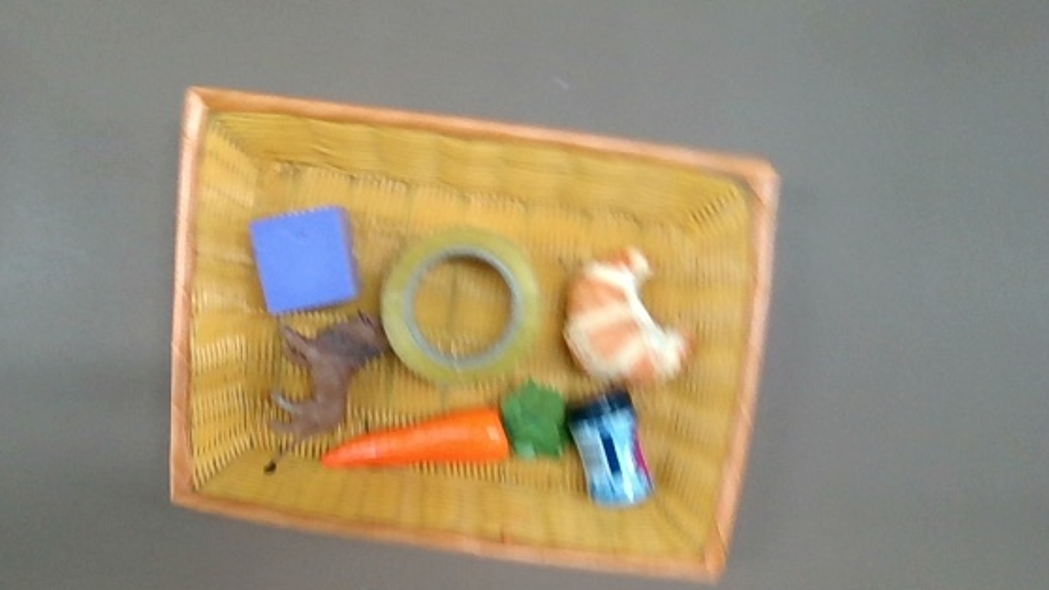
Q1. Estimate the small can located at <613, 463>'s real width, not how big it looks in the image. (Unit: centimeters)
A1. Around 4.3 cm

Q2. The yellow woven tray located at <576, 196> — depth, in centimeters?
A2. Around 51.6 cm

Q3. How far does the carrot located at <470, 434> sit from the tape located at <446, 369>, in centimeters?
A3. Around 5.1 cm

Q4. Looking at the tape located at <446, 369>, how wide is it, in centimeters?
A4. Around 11.1 cm

Q5. Let's figure out how wide the yellow woven tray located at <576, 196> is. (Unit: centimeters)
A5. Around 39.7 cm

Q6. Compute the depth of the brown toy animal located at <350, 344> in camera coordinates. (Unit: centimeters)
A6. Around 53.0 cm

Q7. What is the depth value of the carrot located at <470, 434>, in centimeters?
A7. Around 52.8 cm

